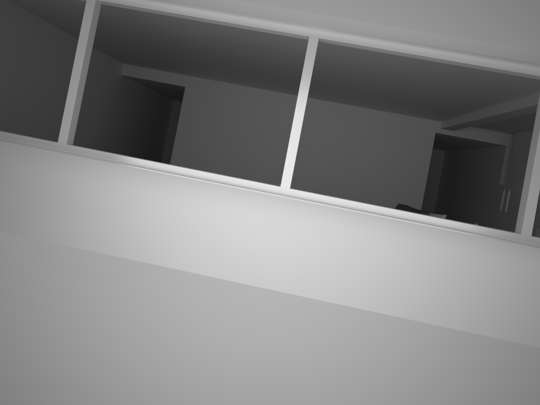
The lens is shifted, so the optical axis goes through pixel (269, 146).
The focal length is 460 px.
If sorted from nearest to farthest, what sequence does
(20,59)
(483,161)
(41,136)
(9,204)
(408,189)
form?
1. (9,204)
2. (20,59)
3. (41,136)
4. (408,189)
5. (483,161)

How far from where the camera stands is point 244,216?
417 cm

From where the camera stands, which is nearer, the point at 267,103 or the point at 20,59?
the point at 20,59

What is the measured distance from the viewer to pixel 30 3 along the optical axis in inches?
235

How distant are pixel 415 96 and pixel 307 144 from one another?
112 inches

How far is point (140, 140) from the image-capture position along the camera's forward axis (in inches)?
460

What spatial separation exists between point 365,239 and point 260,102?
5878 mm

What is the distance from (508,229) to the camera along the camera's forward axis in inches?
333

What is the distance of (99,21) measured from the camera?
619 centimetres

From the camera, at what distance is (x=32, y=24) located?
21.5 ft

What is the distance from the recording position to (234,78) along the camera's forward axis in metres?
8.91

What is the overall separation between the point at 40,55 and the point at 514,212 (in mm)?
8344

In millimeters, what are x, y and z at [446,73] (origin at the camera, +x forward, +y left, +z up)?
(5412, -2056, 853)

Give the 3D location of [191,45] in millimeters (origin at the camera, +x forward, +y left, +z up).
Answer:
(6606, 1114, 1439)

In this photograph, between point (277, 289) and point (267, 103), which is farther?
point (267, 103)

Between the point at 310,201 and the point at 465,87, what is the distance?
10.9 feet

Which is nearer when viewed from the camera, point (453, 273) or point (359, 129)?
point (453, 273)

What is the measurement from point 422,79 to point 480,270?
2.73 metres

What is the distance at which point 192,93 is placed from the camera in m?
9.71

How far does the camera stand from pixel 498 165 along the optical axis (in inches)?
371

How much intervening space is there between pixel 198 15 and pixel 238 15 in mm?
357

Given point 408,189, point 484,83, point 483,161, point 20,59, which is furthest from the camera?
point 483,161

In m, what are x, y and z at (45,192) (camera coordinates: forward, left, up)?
(4.30, 2.08, -0.43)
